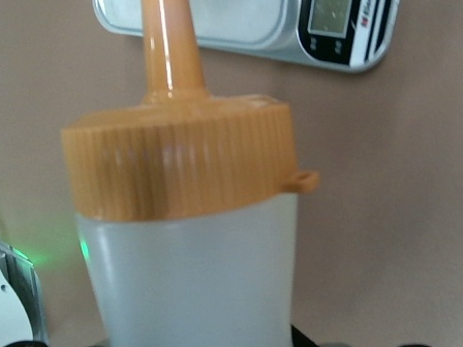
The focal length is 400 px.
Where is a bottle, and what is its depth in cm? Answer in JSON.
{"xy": [188, 182], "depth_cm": 7.1}
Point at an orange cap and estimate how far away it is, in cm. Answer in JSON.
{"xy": [186, 154], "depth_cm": 7.0}
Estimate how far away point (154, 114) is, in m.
0.07
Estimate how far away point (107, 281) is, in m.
0.08
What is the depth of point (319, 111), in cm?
25.4
